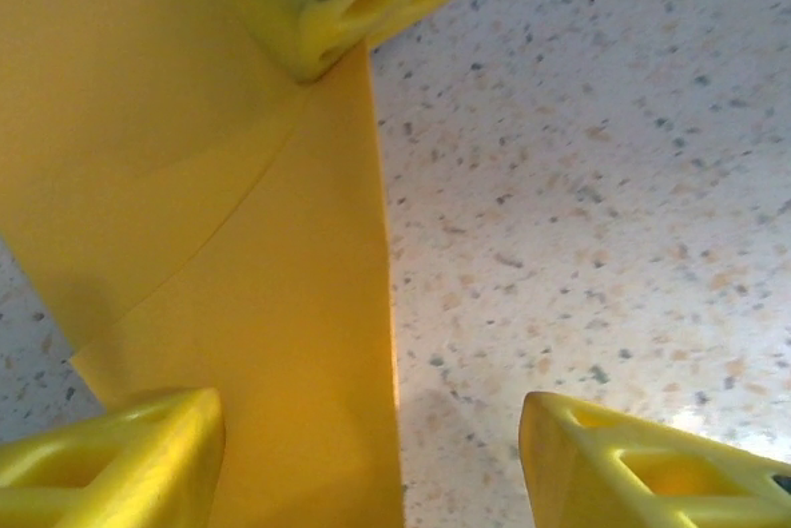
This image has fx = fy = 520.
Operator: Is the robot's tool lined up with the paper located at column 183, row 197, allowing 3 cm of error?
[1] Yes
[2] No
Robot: 2
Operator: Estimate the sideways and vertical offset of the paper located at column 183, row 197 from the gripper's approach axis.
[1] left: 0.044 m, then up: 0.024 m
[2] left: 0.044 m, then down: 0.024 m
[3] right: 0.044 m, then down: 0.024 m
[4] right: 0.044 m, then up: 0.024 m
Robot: 1
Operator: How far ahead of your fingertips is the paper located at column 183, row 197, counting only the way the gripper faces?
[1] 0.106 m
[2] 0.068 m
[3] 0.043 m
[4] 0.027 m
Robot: 3
